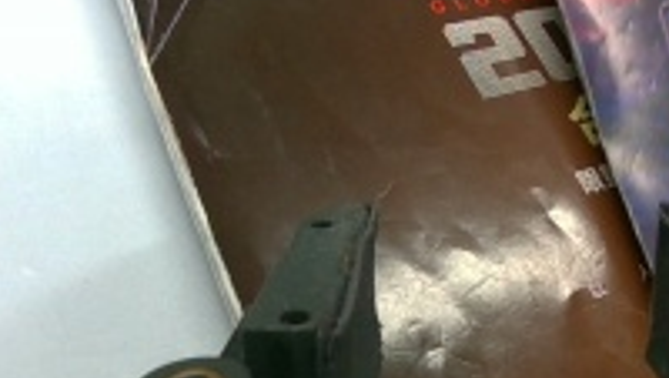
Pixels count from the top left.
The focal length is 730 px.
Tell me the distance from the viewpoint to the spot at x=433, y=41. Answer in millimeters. 167
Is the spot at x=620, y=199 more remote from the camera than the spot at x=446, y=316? Yep
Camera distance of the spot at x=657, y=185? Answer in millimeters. 148
